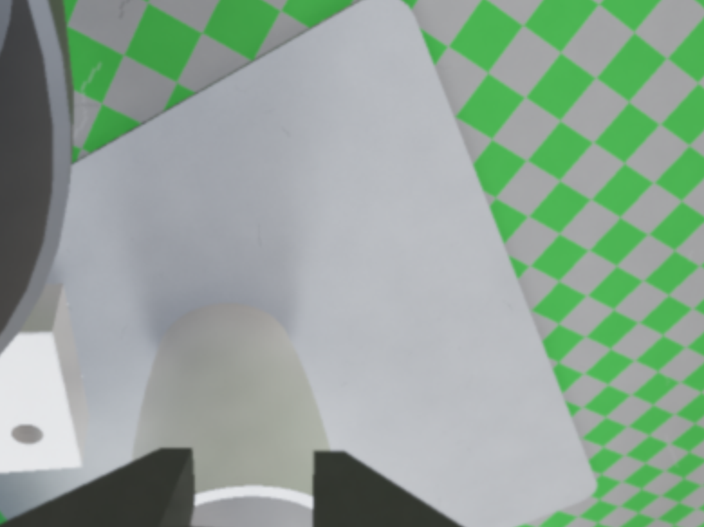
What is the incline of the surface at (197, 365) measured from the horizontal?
84°
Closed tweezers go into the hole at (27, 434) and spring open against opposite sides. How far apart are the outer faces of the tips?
10 mm
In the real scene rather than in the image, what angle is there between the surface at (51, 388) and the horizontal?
0°
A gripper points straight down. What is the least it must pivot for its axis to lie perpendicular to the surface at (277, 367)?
84°
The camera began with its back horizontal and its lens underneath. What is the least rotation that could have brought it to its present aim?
37°
